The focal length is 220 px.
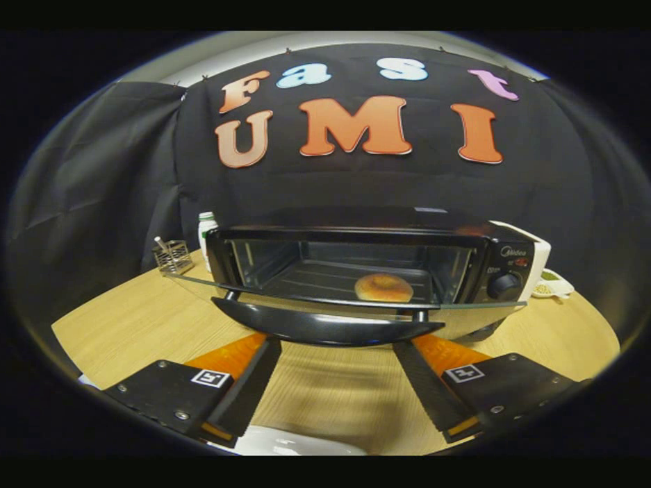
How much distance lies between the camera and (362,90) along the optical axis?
1.886ft

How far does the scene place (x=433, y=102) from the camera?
0.522 meters

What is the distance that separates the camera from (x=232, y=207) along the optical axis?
3.009ft

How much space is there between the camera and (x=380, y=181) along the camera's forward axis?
0.697 metres

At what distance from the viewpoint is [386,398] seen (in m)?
0.175

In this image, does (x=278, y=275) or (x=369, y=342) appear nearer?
(x=369, y=342)

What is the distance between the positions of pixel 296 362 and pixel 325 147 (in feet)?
2.363

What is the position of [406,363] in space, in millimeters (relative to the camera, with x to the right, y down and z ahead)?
(48, 82, 109)

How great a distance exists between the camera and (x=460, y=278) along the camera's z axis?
193 millimetres

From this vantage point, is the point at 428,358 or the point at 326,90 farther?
the point at 326,90

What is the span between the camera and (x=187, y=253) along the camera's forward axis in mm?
588

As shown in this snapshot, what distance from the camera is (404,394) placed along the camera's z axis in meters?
0.177

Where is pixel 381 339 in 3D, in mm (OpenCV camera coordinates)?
(28, 55, 101)

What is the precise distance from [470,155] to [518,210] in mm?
295

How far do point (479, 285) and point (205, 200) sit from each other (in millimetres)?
1095

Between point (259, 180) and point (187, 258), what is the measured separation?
1.458 ft

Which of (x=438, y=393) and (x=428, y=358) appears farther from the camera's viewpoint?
(x=428, y=358)

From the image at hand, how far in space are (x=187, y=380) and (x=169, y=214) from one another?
116.3 cm

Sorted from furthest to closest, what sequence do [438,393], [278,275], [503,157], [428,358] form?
[503,157] > [278,275] > [428,358] > [438,393]

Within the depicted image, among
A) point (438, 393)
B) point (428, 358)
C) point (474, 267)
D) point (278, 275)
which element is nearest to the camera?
point (438, 393)

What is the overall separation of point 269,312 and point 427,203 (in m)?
0.696

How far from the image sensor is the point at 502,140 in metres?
0.491

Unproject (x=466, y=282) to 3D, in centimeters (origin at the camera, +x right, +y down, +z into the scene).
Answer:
(13.6, 4.2, 18.2)
